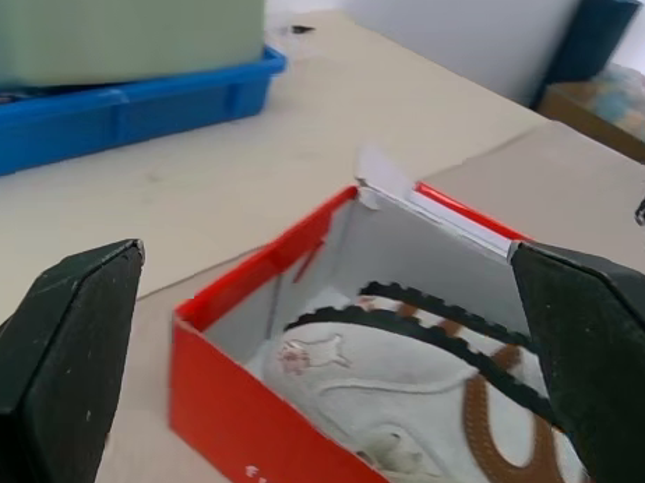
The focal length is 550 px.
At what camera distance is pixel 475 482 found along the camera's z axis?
0.670 feet

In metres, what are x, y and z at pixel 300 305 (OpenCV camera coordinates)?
(-0.014, 0.039, 0.337)

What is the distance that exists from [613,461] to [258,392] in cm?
15.0

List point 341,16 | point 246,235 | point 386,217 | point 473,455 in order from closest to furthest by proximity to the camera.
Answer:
point 473,455, point 386,217, point 246,235, point 341,16

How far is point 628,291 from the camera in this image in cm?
7.6

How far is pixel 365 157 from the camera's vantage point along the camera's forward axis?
339mm

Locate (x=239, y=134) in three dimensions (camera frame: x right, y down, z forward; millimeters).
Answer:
(-77, -99, 502)

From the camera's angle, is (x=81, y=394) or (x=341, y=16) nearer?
(x=81, y=394)

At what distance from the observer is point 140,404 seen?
10.67 inches

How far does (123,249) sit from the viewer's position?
0.093m

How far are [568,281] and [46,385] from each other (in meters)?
0.075

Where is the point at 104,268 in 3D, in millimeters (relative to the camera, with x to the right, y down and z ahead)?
(-33, 4, 82)

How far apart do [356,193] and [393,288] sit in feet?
0.211

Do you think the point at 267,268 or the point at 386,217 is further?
the point at 386,217

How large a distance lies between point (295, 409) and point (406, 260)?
151 millimetres

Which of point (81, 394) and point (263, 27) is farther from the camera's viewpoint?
point (263, 27)

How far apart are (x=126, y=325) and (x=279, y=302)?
0.215 m

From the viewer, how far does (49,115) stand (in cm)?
37.6

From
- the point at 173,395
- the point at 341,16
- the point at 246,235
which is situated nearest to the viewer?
the point at 173,395

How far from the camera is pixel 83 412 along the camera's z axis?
2.80 inches

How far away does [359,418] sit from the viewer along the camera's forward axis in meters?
0.215

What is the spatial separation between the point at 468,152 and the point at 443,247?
0.940 ft

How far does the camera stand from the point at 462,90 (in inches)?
28.03
